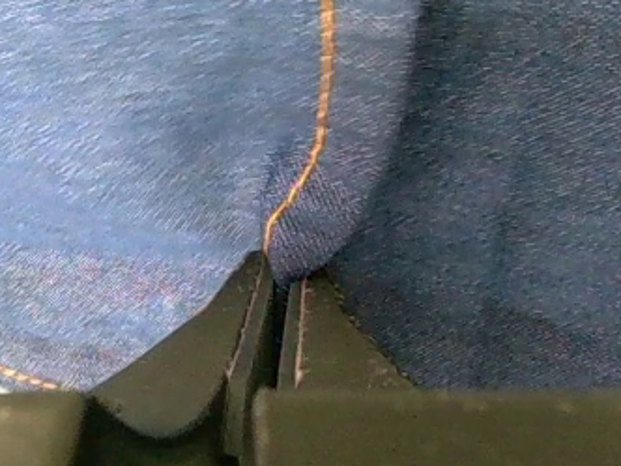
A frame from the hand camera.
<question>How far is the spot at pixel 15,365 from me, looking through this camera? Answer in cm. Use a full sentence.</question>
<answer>The spot at pixel 15,365 has a depth from the camera of 18.8 cm.</answer>
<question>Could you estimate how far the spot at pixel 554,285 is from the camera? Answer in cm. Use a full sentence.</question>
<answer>The spot at pixel 554,285 lies at roughly 12.7 cm from the camera.</answer>
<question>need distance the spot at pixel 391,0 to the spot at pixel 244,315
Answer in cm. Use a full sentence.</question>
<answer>The 3D distance between the spot at pixel 391,0 and the spot at pixel 244,315 comes to 5.2 cm.</answer>
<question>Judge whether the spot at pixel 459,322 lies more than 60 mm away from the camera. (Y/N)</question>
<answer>Y</answer>
